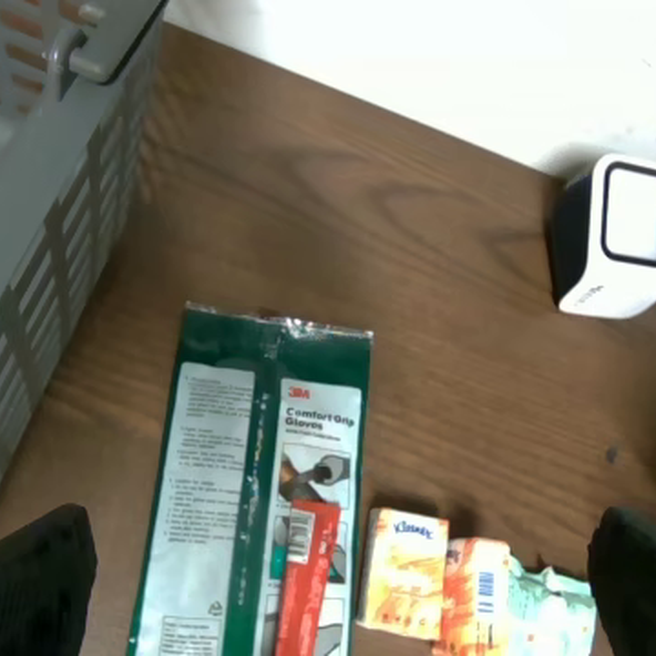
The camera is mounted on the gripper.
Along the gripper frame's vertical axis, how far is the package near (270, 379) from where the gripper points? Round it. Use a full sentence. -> The up/down move of the end effector in its own frame that lines it up with the package near (270, 379) is 15 cm down.
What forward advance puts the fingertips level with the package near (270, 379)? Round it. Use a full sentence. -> The approach depth from the fingertips to the package near (270, 379) is about 29 cm.
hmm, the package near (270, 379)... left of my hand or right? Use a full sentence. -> The side of the gripper that the package near (270, 379) is on is the left.
